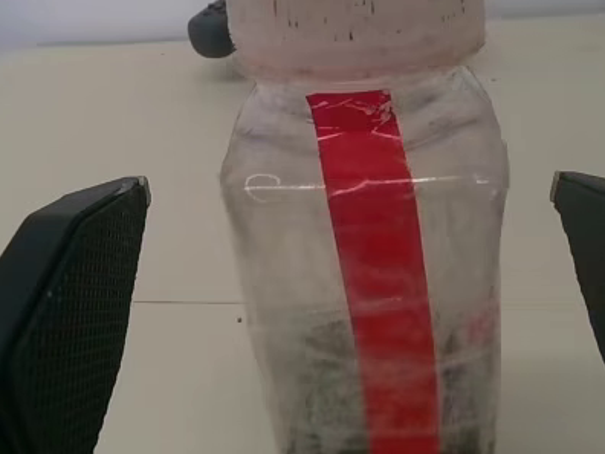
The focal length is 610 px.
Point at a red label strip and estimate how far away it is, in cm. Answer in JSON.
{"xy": [361, 147], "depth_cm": 8.4}
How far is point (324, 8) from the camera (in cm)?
7.6
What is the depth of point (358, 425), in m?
0.108
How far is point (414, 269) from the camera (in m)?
0.091
